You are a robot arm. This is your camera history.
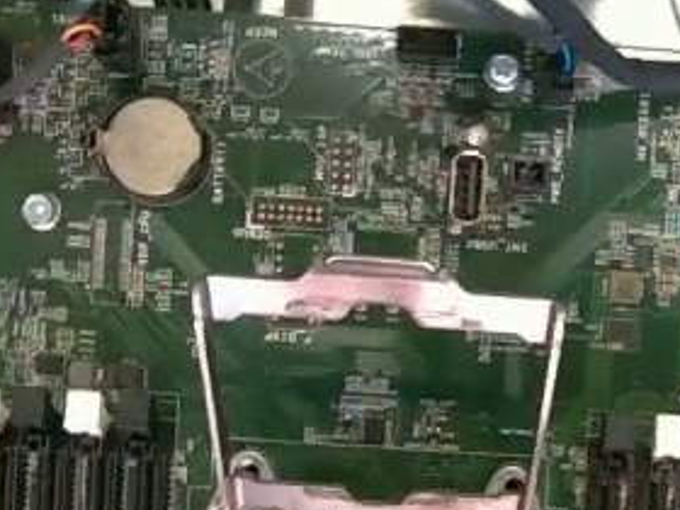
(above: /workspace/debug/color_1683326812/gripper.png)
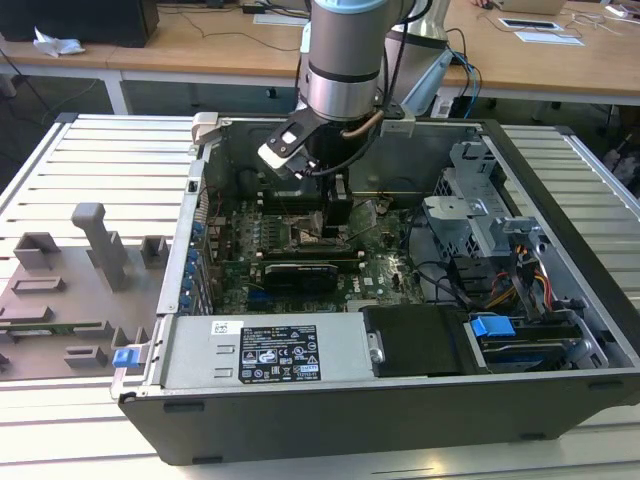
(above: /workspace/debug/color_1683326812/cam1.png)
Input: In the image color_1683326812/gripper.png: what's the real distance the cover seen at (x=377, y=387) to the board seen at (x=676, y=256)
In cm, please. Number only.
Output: 6.9
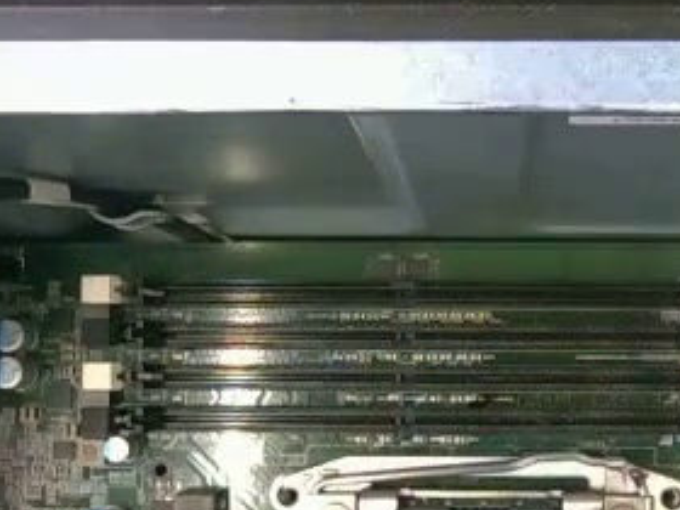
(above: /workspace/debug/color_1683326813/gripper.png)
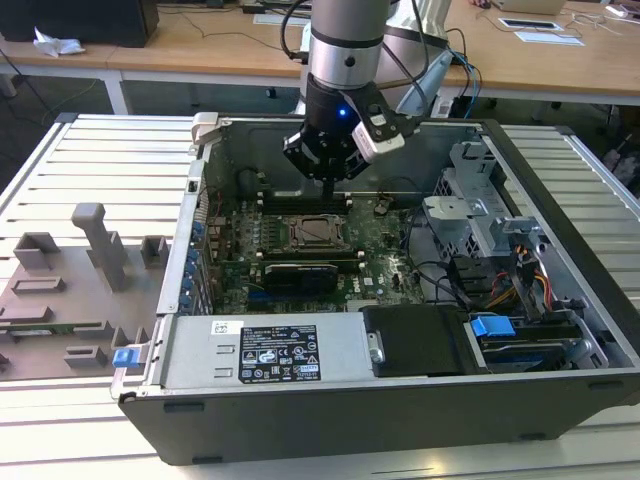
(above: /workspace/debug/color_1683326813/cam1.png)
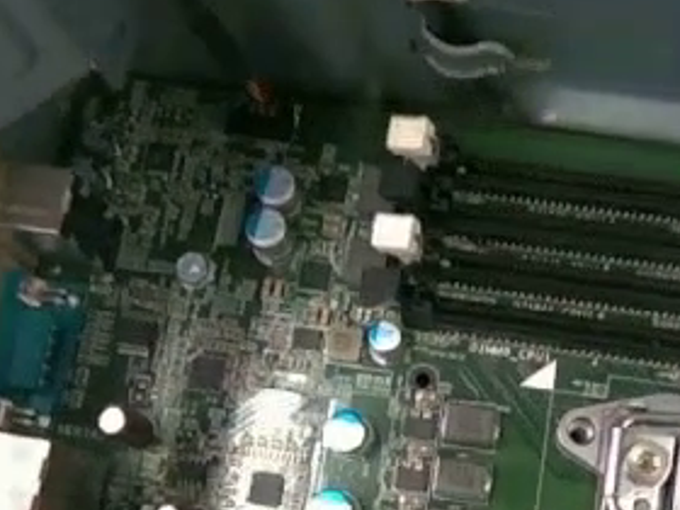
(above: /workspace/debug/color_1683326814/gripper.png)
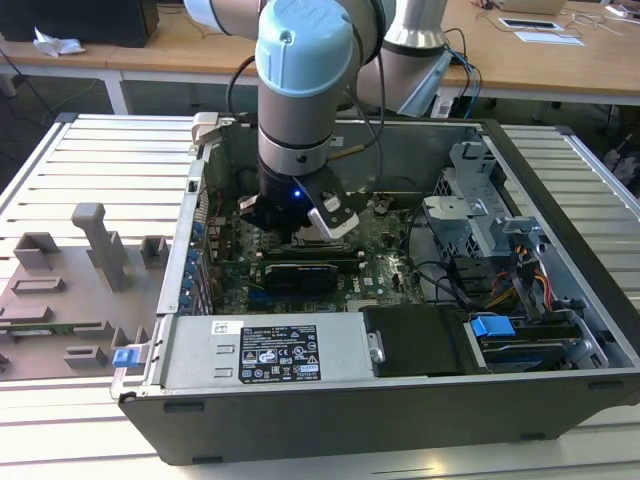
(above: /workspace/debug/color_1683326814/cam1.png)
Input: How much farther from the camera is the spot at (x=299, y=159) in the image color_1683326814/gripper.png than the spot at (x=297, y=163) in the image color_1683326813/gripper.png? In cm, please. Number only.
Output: 3.5
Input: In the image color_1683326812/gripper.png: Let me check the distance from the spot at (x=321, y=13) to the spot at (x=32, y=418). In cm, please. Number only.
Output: 10.7
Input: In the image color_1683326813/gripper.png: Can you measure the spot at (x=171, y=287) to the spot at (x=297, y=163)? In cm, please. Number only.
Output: 8.2
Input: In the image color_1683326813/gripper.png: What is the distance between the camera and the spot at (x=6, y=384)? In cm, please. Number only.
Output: 24.2
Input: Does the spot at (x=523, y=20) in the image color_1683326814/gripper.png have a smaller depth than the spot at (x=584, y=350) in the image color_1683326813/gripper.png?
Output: yep
